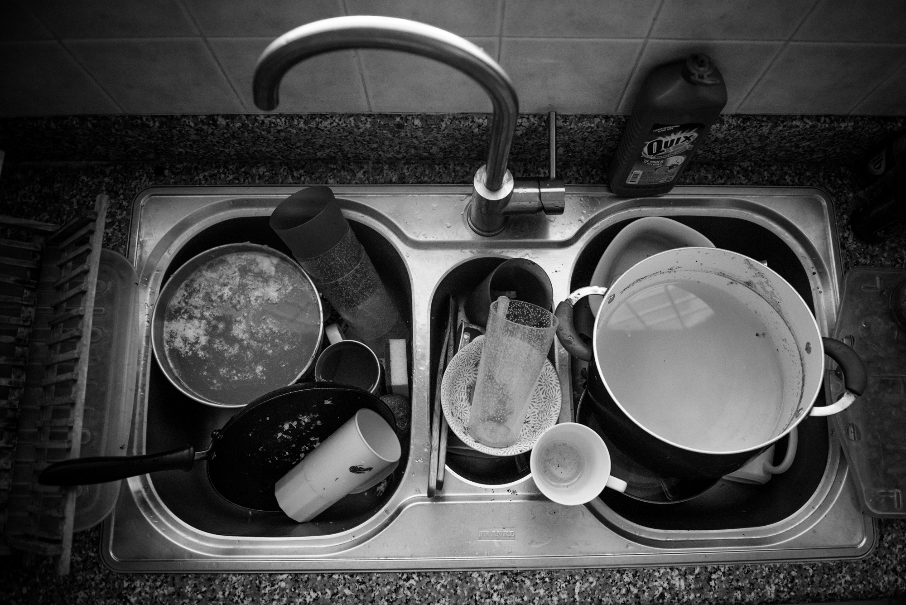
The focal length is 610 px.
Judging by the image, how wide do you think the tall drinking glass located at (x=508, y=370) is? Reply in plain English.
=> Best guess: 2.5 inches.
distance camera the speckled glass tumbler located at (x=335, y=260)
Reply in plain English.
=> It's 28.8 inches away.
How much does the speckled glass tumbler located at (x=335, y=260) measure along its longest side? Reply in plain English.
=> That's around 7.9 inches.
